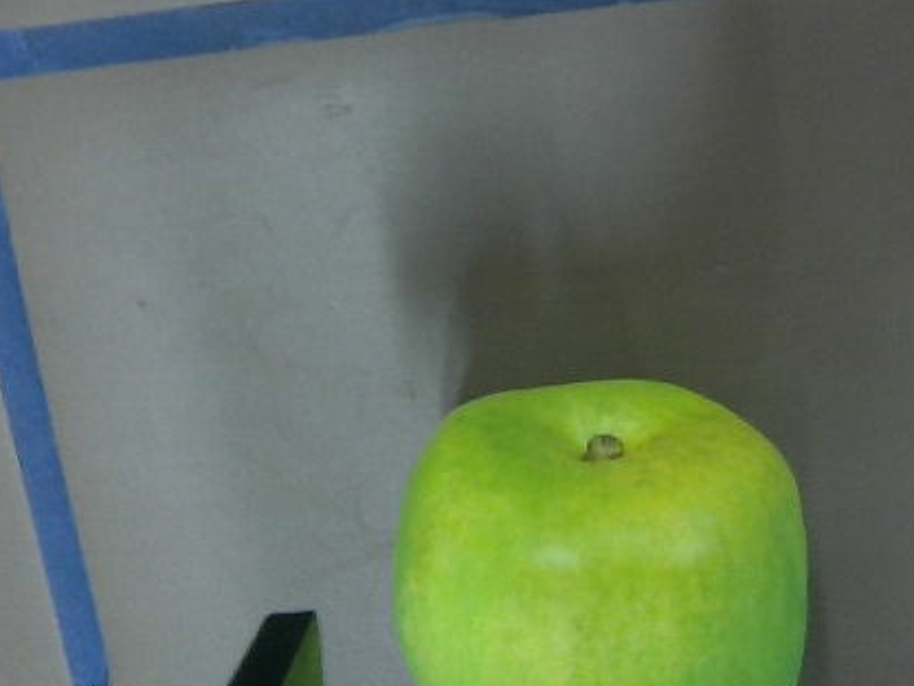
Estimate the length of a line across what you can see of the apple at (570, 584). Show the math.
Physical size ≈ 7.5 cm
Edges: (396, 584), (805, 584)
Apparent size = 805 - 396 = 409 px
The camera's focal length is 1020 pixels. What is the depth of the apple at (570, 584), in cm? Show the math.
Depth = focal length × physical size / apparent size = 1020 × 7.5 / 409 = 18.7 cm
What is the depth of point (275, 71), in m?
0.213
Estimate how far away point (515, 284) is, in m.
0.224
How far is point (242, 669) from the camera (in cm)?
12.8
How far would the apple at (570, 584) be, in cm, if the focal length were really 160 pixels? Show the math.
Depth = focal length × physical size / apparent size = 160 × 7.5 / 409 = 2.9 cm
